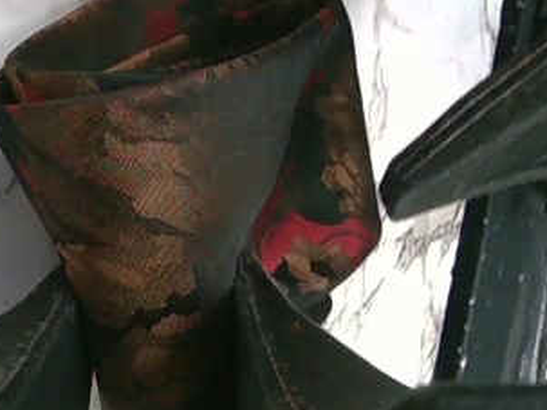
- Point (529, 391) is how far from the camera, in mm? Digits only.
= 36
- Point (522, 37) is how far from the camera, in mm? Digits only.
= 351
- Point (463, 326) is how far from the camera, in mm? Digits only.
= 315
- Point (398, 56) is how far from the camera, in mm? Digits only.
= 272
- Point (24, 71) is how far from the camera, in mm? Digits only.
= 114
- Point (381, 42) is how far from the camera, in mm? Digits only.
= 263
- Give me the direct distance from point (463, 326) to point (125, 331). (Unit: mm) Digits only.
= 229
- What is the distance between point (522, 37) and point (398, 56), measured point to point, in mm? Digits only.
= 110
